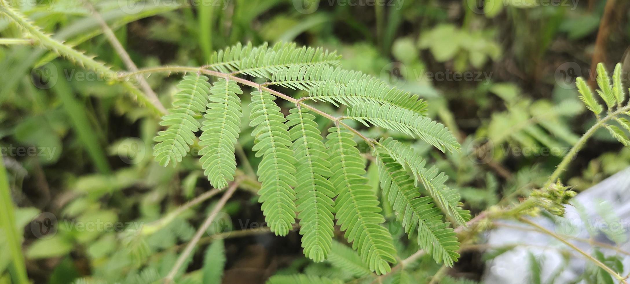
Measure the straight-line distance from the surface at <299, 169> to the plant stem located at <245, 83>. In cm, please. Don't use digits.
Three centimetres
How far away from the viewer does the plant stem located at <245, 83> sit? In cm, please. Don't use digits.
Eleven centimetres
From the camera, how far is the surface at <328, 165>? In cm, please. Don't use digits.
Eleven centimetres
